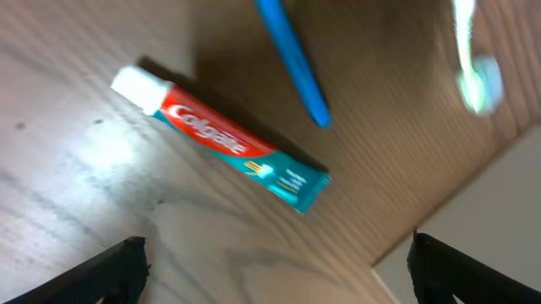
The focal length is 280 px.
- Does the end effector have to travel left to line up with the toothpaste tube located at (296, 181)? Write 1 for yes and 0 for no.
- 0
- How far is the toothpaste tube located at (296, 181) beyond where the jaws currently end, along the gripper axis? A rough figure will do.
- 0.09 meters
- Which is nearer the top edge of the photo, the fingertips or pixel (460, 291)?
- the fingertips
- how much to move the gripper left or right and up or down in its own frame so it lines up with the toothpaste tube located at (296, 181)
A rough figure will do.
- 0.02 meters right / 0.03 meters down
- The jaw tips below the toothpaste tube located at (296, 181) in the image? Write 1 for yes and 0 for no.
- 1
